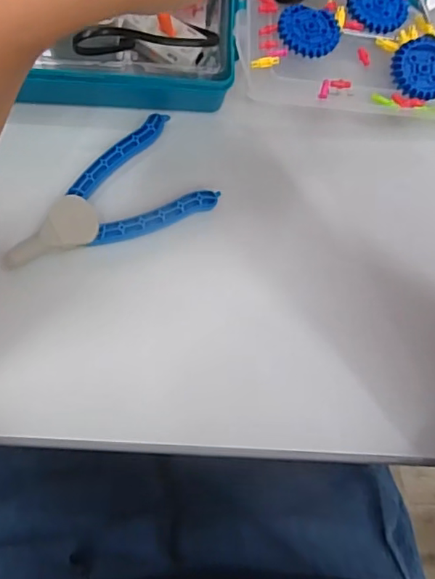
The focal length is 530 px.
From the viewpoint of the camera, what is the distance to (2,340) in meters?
0.30

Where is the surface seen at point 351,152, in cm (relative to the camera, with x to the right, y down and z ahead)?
(8.5, -9.3, 36.0)

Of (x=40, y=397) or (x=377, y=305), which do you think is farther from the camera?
(x=377, y=305)

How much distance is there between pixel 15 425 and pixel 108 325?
80mm

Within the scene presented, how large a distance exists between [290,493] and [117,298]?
214mm

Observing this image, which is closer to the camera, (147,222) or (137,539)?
(147,222)

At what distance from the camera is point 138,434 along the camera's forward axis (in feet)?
1.09

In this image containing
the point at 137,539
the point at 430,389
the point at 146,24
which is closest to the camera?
the point at 146,24

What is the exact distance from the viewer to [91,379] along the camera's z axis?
0.33m

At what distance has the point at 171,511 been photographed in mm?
467

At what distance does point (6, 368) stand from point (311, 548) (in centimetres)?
26.6

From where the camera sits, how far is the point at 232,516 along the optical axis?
0.44 m

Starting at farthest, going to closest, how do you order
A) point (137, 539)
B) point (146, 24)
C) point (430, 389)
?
point (137, 539) → point (430, 389) → point (146, 24)

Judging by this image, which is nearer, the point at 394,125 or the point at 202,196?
the point at 202,196

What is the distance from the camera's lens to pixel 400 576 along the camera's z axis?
1.475 feet

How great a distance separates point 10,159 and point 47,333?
0.11 meters

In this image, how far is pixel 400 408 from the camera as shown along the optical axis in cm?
33.6

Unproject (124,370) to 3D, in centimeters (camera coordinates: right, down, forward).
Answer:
(-6.1, 5.0, 33.5)

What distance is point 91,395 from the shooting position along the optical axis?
0.33 meters

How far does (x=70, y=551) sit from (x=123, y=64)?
13.63 inches

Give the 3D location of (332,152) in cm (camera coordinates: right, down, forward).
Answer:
(7.3, -9.2, 35.7)

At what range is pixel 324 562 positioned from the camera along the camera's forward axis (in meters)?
0.43

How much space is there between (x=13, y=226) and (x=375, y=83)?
0.817 ft
